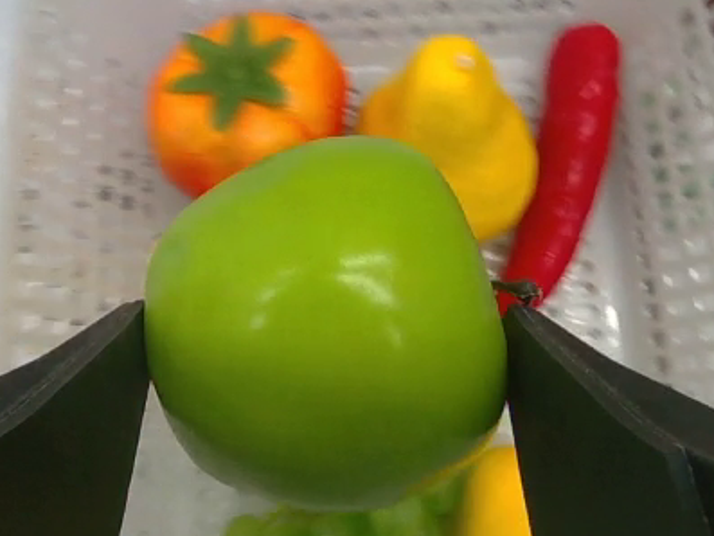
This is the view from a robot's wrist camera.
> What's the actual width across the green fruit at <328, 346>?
63 mm
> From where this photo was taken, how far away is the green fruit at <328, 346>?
113 mm
